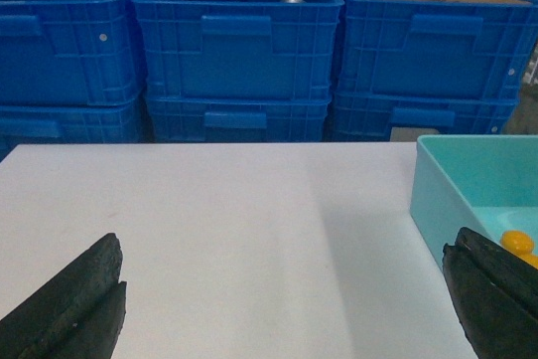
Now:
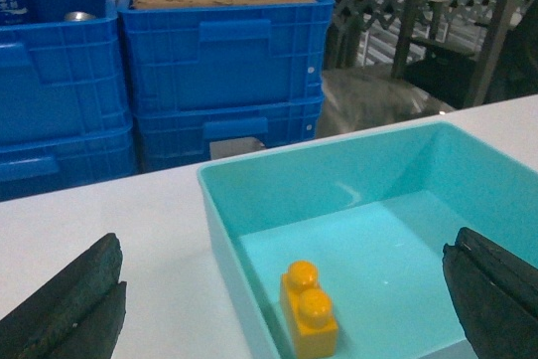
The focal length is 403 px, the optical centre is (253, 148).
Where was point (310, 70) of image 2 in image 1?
[510, 71]
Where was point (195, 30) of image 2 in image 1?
[406, 21]
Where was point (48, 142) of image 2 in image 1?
[264, 102]
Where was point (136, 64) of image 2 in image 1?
[346, 46]
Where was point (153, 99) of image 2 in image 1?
[352, 80]
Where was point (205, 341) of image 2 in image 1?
[411, 280]
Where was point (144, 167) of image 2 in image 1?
[326, 140]
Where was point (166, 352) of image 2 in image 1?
[377, 280]
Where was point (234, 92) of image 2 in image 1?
[428, 84]
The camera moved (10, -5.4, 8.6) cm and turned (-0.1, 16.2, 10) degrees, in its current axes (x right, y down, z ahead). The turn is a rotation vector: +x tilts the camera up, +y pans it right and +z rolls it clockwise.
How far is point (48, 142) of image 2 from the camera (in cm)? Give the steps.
In image 1: (264, 102)
Lens distortion: small
With the camera's turn undone = (264, 102) rotated by (0.1, -16.2, -10) degrees = (140, 109)
Shift in x = 140 - 48 = 92 px
Pixels from centre = 140 - 253 = -113 px
Depth = (focal length * move right - pixels from centre * move ahead) / shift = (403 * 10 - (-113) * 8.6) / 92 = (4030 - (-971.8)) / 92 = 5001.8 / 92 = 54.4 cm
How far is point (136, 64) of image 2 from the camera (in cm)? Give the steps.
In image 1: (346, 46)
Lens distortion: small
With the camera's turn undone = (346, 46) rotated by (0.1, -16.2, -10) degrees = (212, 43)
Shift in x = 212 - 136 = 76 px
Pixels from centre = 212 - 253 = -41 px
Depth = (focal length * move right - pixels from centre * move ahead) / shift = (403 * 10 - (-41) * 8.6) / 76 = (4030 - (-352.6)) / 76 = 4382.6 / 76 = 57.7 cm
